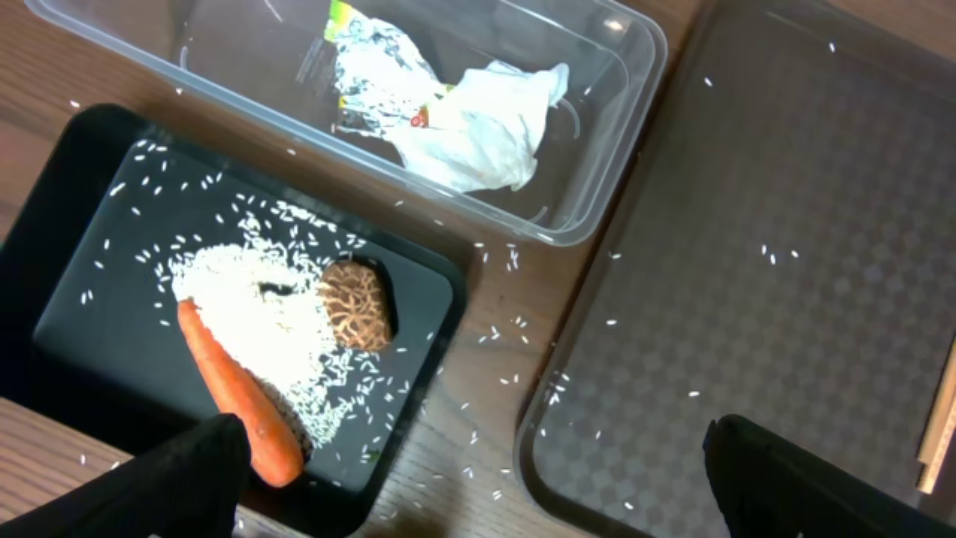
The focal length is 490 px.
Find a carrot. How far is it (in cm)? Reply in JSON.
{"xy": [241, 398], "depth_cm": 31.1}
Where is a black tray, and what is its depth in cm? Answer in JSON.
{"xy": [100, 372], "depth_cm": 32.8}
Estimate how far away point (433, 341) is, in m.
0.337
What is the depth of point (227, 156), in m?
0.340
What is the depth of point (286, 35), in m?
0.342
